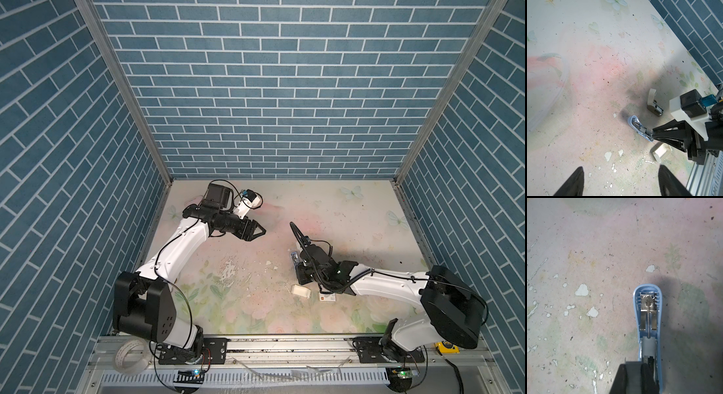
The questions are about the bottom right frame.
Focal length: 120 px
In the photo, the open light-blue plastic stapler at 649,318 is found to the right of the gripper.
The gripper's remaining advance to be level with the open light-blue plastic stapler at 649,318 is 4.6cm.
